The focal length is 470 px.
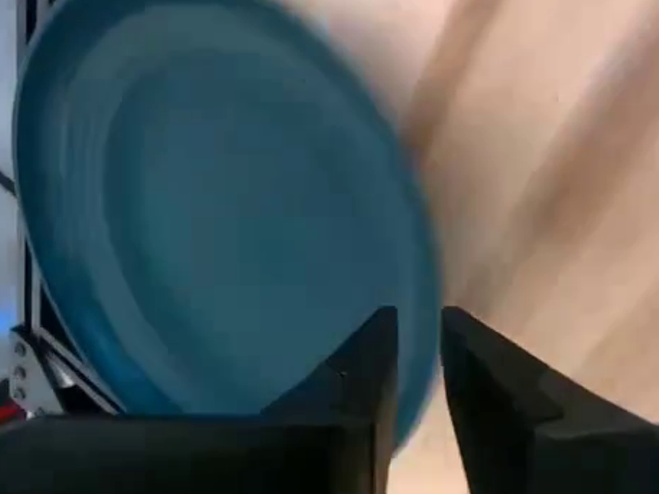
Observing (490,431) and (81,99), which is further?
(81,99)

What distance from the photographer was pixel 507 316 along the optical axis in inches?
5.91

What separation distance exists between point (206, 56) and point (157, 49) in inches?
0.87

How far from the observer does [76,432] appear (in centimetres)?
3.7

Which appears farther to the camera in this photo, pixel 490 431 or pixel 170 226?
pixel 170 226

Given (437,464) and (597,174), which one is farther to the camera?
(437,464)

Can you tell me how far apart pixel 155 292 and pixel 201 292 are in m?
0.028

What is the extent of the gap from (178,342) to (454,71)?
16.5 cm

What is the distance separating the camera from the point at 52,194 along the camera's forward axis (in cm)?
22.0

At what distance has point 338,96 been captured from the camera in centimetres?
14.7

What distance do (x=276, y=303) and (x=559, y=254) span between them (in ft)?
0.340

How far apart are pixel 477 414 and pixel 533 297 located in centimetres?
8.0

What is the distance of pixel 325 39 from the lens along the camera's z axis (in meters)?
0.153

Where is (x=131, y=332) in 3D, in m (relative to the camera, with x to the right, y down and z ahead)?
(-0.093, 0.041, 0.231)

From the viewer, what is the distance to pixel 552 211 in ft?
0.439

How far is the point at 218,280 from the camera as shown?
0.649 ft

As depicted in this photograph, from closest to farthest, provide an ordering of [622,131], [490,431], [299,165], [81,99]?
[490,431] → [622,131] → [299,165] → [81,99]

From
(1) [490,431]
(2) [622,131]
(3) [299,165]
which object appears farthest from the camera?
(3) [299,165]

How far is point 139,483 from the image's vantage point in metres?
0.038

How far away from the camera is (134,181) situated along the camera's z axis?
0.207 meters

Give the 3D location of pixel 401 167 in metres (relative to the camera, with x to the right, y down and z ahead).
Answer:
(0.023, -0.025, 0.146)

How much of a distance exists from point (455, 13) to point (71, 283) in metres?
0.203

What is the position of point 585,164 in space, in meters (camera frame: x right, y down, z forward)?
(0.073, -0.024, 0.125)
